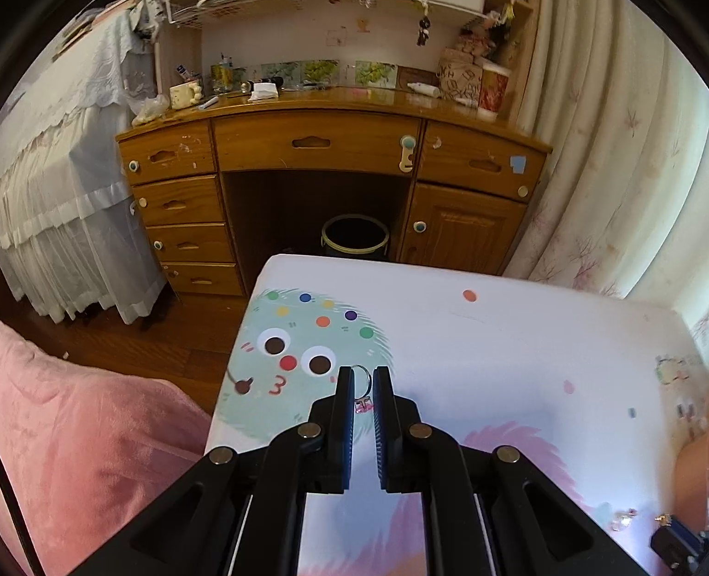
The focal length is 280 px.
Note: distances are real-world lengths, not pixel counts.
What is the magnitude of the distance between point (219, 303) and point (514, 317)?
1022mm

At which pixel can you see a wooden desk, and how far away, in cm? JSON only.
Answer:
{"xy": [323, 144], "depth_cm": 58.8}

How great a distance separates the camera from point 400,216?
77.0cm

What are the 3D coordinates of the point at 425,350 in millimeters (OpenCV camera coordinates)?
(48, 42, 183)

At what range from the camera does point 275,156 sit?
0.61m

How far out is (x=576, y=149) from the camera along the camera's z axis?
0.44 metres

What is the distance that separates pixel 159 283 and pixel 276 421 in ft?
3.58

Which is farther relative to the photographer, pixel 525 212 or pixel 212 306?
pixel 212 306

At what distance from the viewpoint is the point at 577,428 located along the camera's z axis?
137 millimetres

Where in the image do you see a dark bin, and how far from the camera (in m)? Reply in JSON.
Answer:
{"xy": [354, 235], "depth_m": 1.009}

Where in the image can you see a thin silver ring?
[363,376]

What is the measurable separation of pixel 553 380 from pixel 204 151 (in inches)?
30.98

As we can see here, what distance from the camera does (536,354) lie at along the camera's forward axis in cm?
18.3

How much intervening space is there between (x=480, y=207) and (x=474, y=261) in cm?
18.5

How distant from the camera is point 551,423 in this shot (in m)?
0.14

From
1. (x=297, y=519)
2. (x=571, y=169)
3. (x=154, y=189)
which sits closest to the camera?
(x=297, y=519)

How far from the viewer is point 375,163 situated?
61.7cm

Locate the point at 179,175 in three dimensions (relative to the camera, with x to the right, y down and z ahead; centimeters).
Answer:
(-47.2, -31.1, 62.0)

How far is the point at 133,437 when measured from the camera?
0.23 meters
